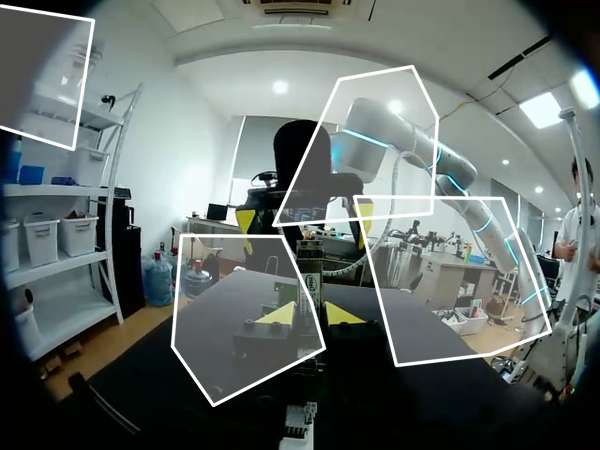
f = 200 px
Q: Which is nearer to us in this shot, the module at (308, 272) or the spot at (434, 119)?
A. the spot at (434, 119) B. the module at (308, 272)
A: B
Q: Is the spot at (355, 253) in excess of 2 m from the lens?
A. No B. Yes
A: B
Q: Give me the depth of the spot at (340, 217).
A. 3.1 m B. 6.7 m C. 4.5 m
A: A
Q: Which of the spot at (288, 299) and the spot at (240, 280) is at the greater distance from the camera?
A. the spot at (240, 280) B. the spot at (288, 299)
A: A
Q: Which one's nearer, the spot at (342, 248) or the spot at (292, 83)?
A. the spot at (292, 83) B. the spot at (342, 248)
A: A
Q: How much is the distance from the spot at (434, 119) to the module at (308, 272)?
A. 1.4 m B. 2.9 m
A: B
